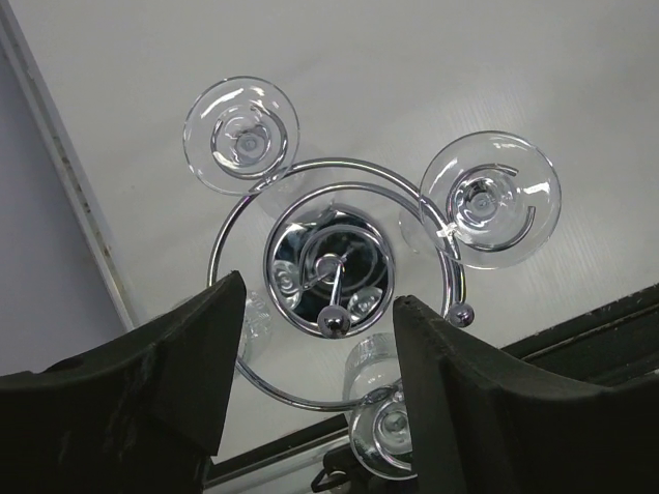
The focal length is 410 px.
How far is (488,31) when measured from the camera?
0.455 metres

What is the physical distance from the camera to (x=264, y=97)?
0.751ft

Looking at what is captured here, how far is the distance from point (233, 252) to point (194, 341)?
1.259ft

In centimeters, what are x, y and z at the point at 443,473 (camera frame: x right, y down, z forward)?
(1.8, 3.6, 6.3)

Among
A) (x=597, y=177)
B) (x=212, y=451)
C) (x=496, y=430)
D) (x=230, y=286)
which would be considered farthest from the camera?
(x=597, y=177)

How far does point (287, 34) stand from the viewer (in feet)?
1.541

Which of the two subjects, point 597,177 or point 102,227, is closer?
point 597,177

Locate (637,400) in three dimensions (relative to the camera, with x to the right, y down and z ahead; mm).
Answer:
(25, 12, 32)

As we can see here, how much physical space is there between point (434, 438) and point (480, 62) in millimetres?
483

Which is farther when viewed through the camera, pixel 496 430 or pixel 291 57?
pixel 291 57

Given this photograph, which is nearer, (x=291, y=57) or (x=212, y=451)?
(x=212, y=451)

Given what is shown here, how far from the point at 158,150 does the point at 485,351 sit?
48.1cm

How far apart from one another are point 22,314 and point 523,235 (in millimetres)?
452

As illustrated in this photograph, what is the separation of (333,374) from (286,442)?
0.102 meters

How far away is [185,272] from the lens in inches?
19.04

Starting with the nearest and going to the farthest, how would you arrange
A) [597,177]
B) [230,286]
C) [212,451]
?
[212,451] < [230,286] < [597,177]

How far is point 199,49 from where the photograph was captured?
1.562 feet

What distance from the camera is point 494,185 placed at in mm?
205

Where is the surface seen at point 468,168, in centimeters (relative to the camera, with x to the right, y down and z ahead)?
(7.0, -4.0, 20.4)

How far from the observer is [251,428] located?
484 mm

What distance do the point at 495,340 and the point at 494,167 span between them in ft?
1.043

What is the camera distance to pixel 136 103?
48.2cm

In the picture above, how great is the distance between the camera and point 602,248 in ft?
1.486
